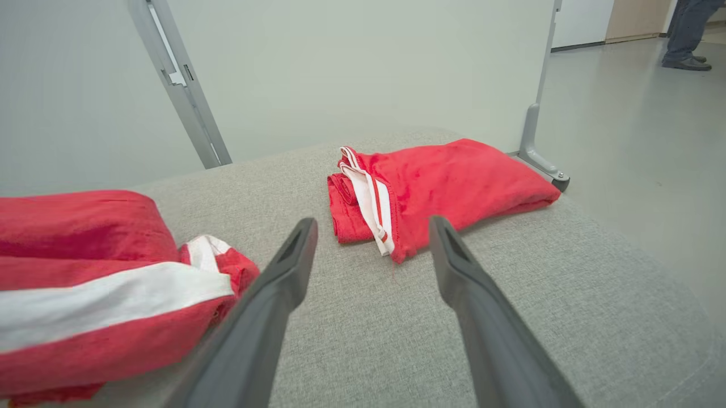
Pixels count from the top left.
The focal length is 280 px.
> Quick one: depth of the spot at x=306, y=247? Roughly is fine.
Roughly 0.09 m.
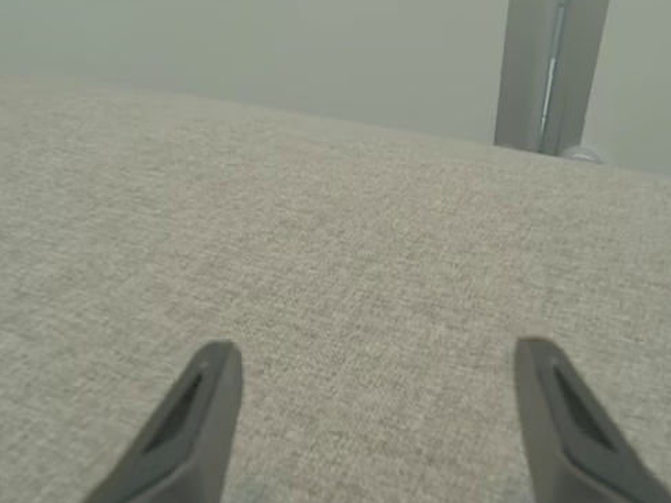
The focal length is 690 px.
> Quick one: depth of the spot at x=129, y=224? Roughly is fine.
Roughly 0.20 m.
